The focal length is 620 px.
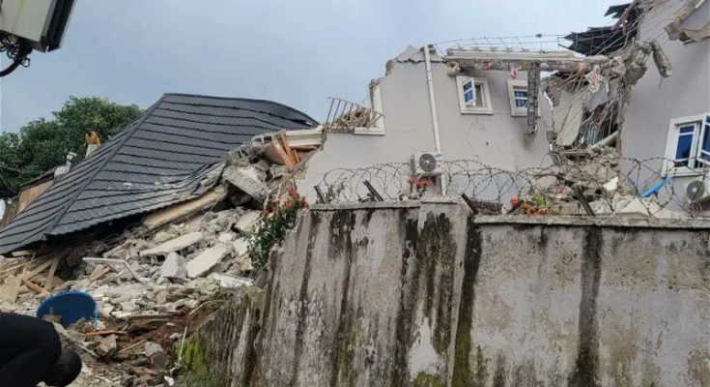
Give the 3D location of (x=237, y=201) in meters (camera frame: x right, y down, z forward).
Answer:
(-2.46, 0.17, 12.85)

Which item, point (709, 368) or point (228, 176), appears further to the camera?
point (228, 176)

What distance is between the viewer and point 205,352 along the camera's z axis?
6.55 meters

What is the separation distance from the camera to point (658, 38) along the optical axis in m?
14.7

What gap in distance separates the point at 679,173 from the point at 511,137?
4.16 meters

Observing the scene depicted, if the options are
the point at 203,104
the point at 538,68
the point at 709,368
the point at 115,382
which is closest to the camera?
the point at 709,368

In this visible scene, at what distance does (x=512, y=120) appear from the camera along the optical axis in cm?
1552

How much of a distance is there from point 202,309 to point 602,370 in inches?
239

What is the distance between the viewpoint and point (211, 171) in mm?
13484

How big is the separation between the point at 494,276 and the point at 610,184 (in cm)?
984

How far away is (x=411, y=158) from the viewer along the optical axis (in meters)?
14.5

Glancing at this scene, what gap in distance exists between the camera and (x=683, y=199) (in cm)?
1151

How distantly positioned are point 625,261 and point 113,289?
8526mm

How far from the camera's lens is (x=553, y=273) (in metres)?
3.47

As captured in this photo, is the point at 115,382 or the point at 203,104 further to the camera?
the point at 203,104

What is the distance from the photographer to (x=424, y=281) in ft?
13.4

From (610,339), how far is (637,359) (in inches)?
6.2

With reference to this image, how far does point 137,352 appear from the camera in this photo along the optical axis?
23.9ft

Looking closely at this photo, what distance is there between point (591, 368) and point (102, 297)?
7.98 meters

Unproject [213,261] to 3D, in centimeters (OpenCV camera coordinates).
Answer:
(-242, 116, 1049)

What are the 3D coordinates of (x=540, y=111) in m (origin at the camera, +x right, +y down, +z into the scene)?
(4.72, -2.08, 15.69)

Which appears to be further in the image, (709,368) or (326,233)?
(326,233)

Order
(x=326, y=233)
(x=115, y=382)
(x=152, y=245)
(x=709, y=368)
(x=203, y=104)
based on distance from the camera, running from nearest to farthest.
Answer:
(x=709, y=368) < (x=326, y=233) < (x=115, y=382) < (x=152, y=245) < (x=203, y=104)
